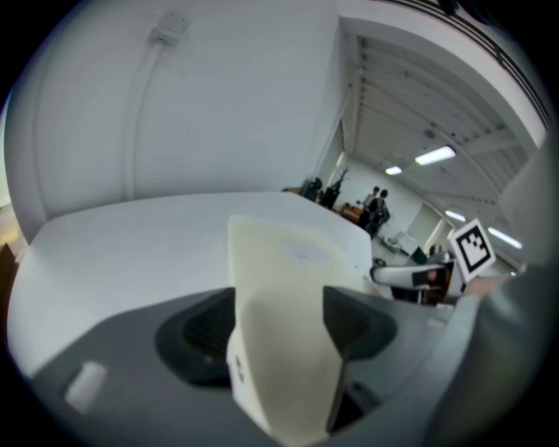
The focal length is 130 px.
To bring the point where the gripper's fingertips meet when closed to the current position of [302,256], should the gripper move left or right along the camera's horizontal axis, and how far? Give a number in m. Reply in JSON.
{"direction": "right", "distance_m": 0.030}

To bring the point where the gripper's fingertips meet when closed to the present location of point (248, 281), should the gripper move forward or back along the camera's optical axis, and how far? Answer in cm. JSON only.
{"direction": "forward", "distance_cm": 3.7}

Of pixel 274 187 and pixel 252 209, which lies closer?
pixel 252 209

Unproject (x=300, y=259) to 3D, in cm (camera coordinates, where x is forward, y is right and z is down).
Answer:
(21.5, 3.2, 6.1)

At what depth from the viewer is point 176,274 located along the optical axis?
164 mm

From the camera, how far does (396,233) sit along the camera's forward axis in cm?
408.3

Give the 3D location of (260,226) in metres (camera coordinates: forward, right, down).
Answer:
(0.266, -0.041, 0.006)

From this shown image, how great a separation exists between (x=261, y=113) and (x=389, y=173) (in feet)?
16.47

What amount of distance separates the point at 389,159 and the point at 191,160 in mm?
4853

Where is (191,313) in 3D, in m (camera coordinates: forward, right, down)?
(0.046, -0.041, 0.041)

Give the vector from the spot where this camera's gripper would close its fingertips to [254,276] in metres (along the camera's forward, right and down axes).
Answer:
(0.046, -0.041, 0.013)

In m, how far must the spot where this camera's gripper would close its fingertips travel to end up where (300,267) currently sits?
0.09

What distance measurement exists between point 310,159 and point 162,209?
4.927ft

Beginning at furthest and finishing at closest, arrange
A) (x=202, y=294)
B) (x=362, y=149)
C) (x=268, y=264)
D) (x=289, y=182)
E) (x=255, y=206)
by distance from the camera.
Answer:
(x=362, y=149)
(x=289, y=182)
(x=255, y=206)
(x=268, y=264)
(x=202, y=294)

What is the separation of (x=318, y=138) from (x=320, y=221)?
1209mm

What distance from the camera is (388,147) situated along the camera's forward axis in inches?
101.04

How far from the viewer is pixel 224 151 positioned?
1.585ft

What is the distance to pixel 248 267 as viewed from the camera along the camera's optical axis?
16.4 cm

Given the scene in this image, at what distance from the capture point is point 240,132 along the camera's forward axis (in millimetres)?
492

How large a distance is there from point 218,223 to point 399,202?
18.812 feet

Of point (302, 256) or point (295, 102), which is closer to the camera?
point (302, 256)

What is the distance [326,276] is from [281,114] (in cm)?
83.5

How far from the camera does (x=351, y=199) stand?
438.3 centimetres

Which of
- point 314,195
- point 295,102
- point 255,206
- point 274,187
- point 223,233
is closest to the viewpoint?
point 223,233

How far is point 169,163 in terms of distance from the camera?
32.0cm

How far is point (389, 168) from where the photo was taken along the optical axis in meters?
3.49

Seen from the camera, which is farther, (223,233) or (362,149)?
(362,149)
